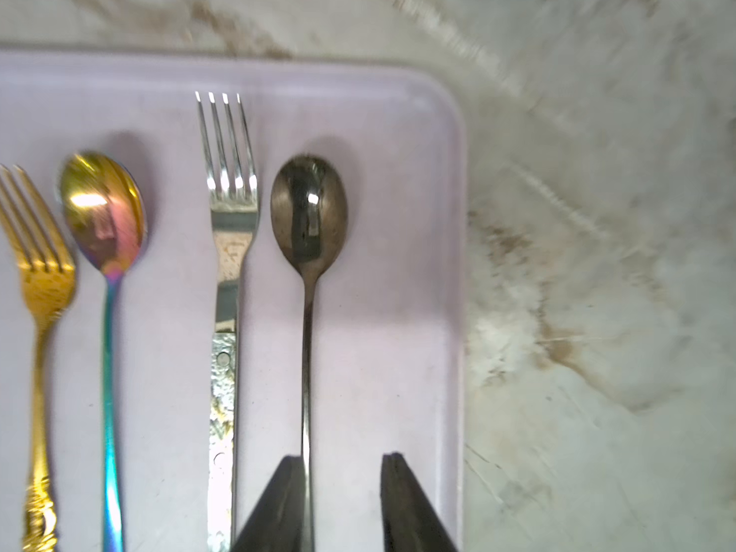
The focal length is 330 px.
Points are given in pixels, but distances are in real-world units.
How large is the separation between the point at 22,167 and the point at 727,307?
38.2 cm

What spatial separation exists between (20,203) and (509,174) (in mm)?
253

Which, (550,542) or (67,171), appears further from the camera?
(550,542)

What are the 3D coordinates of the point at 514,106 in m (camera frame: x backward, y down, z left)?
(-0.190, -0.086, -0.079)

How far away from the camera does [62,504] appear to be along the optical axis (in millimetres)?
156

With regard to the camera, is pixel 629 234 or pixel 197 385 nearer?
pixel 197 385

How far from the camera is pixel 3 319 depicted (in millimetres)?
155

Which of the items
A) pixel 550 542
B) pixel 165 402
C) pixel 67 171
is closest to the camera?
pixel 67 171

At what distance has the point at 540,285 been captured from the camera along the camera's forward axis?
0.19 meters

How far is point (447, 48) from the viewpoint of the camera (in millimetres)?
187

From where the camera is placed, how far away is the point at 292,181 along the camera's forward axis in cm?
15.6

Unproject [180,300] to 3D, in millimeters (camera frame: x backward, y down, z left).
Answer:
(-165, 12, 97)

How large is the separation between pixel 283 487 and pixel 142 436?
130mm

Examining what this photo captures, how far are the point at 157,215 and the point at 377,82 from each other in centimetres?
13.1

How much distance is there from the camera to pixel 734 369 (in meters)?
0.20

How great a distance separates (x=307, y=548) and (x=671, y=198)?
26.2 centimetres

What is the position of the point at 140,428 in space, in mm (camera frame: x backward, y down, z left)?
(-161, 73, 116)

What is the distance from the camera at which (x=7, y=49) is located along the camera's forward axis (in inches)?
6.37

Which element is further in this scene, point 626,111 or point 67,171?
point 626,111

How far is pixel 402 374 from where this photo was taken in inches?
6.94

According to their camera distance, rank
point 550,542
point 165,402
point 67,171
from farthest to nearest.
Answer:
1. point 550,542
2. point 165,402
3. point 67,171

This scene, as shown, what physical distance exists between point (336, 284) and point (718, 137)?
22.6 cm

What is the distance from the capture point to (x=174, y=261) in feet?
0.54
